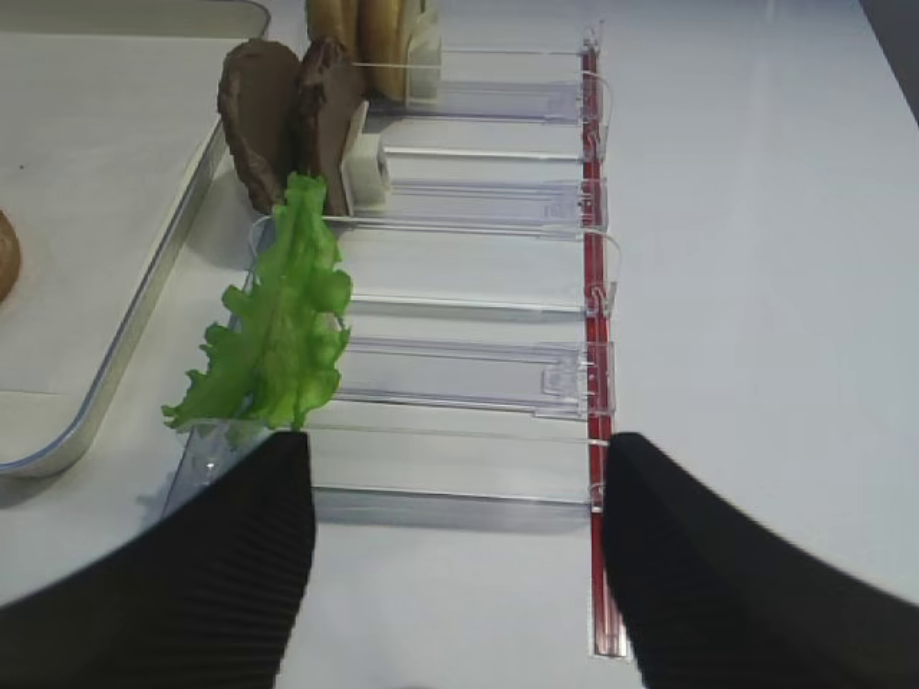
Relative to the TCP, is the lettuce @ [273, 338] off to the right?
[1] No [2] Yes
1

How much further along its pointing direction must the tool tip go to reach the level of the lettuce @ [273, 338]?
[1] 15 mm [2] 140 mm [3] 67 mm [4] 32 mm
2

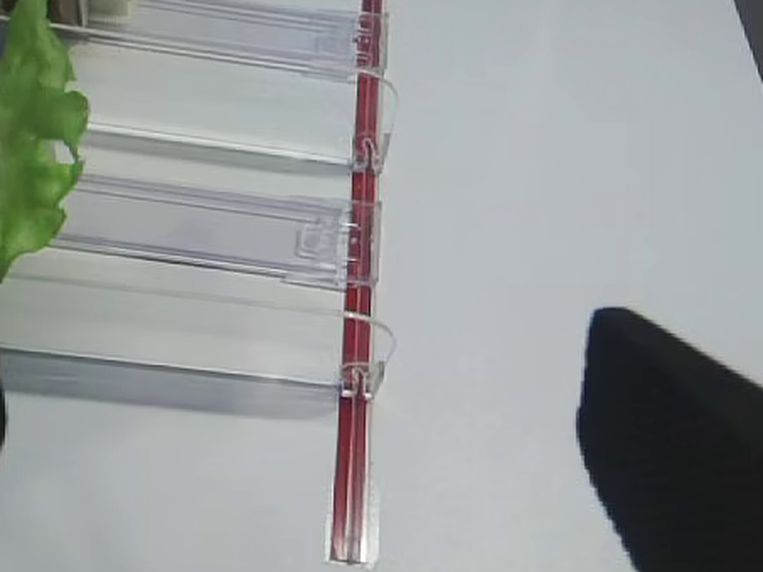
Relative to the TCP, is the red strip @ [359, 307] off to the right?
[1] No [2] Yes
2

How much further along its pointing direction must the tool tip go to reach the level of the red strip @ [359, 307]?
[1] 180 mm [2] 1141 mm [3] 616 mm [4] 333 mm
1

